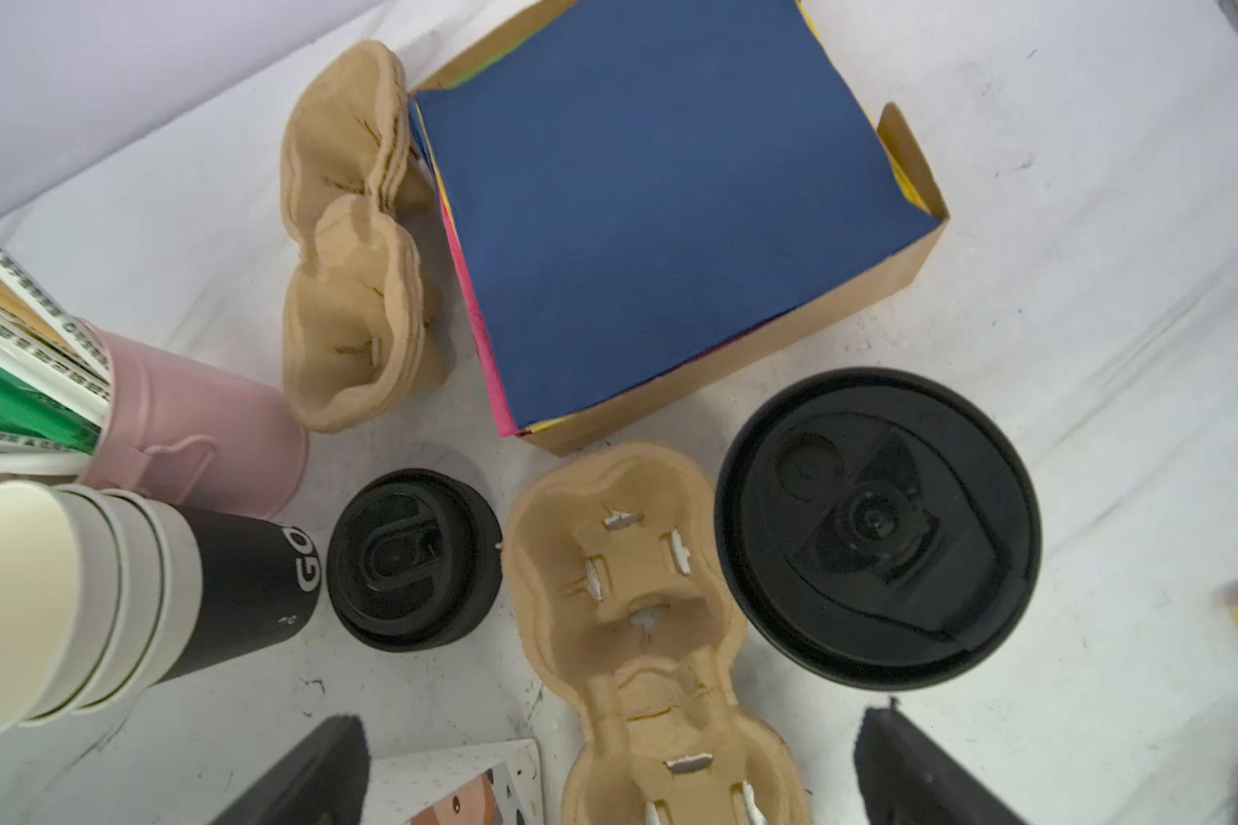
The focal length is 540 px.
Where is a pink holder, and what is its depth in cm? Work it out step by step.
Pixel: (203, 430)
Endpoints: (111, 412), (307, 458)
Apparent span = √((307 − 111)² + (458 − 412)²) = 201 px
True span ≈ 10.7 cm
Distance from the camera = focal length × true span / apparent span = 540 × 10.7 / 201 = 28.7 cm
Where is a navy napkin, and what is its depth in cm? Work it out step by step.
Pixel: (662, 208)
Endpoints: (459, 278), (848, 87)
Apparent span = √((848 − 459)² + (278 − 87)²) = 433 px
True span ≈ 20.6 cm
Distance from the camera = focal length × true span / apparent span = 540 × 20.6 / 433 = 25.7 cm
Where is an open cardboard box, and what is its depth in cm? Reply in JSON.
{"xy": [904, 273], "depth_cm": 25.8}
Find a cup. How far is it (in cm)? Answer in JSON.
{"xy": [877, 527], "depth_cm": 14.9}
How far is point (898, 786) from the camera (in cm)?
8.3
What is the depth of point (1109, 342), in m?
0.248
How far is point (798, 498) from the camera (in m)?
0.159
